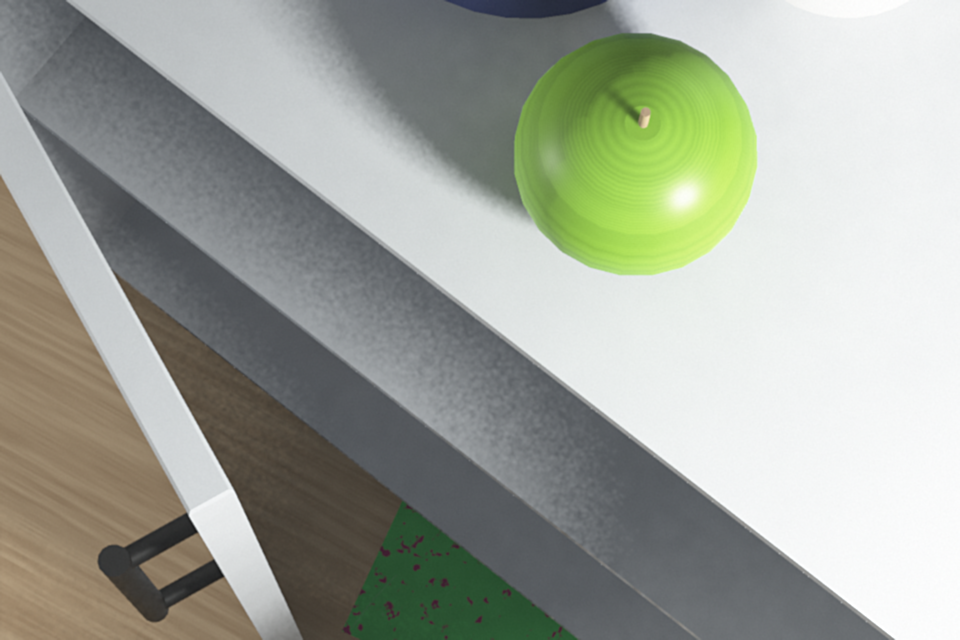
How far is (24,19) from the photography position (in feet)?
3.283

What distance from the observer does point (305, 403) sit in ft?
4.158

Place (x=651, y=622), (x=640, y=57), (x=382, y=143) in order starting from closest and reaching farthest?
(x=640, y=57) → (x=382, y=143) → (x=651, y=622)

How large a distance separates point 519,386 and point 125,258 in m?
0.312

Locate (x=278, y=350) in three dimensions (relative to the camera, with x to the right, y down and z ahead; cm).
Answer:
(-9.1, 1.4, 127.2)

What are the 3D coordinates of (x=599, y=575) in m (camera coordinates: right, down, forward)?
(0.053, 0.113, 1.252)

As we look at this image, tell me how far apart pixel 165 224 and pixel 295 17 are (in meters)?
0.488

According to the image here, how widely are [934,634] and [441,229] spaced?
0.577ft

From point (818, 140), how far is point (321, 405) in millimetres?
503

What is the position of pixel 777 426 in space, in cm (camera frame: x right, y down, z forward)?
(8.2, 2.9, 78.3)

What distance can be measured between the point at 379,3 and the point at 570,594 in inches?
19.49

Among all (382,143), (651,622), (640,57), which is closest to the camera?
(640,57)

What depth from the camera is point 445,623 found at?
1253 mm

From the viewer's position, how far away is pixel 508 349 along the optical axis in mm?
1030

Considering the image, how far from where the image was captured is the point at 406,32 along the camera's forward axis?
2.646 ft

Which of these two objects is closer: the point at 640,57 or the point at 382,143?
the point at 640,57

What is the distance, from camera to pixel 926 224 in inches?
31.35

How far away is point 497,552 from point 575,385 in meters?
0.477

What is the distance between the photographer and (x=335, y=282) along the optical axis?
103.5 cm

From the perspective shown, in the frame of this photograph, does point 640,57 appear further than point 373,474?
No

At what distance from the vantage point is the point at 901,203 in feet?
2.616

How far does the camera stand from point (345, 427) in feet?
4.151

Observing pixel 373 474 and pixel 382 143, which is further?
pixel 373 474
